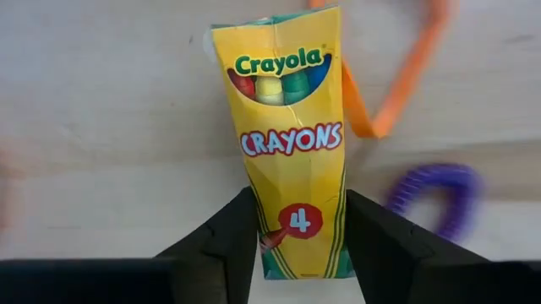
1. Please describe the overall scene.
A gripper with two dark fingers holds a small yellow and green Crayola crayon box marked with the number 4. Behind it, a pale, wood-like surface appears out of focus, with an orange band-like object and a curved purple object lying on it.
2. Tell me the distance between point (147, 111) and the yellow four-crayon box seen at (291, 144).
around 0.058 metres
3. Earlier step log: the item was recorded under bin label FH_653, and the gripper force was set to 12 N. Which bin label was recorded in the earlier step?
FH_653
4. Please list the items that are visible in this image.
The image shows a yellow Crayola crayon box, an orange band-like object, a curved purple object, and the dark fingers of a gripper above a pale surface.
5. Looking at this photo, what's the depth of the yellow four-crayon box seen at (291, 144)?
around 0.077 metres
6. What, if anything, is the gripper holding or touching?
The gripper is holding the lower part of a yellow Crayola crayon box between its two dark fingers.
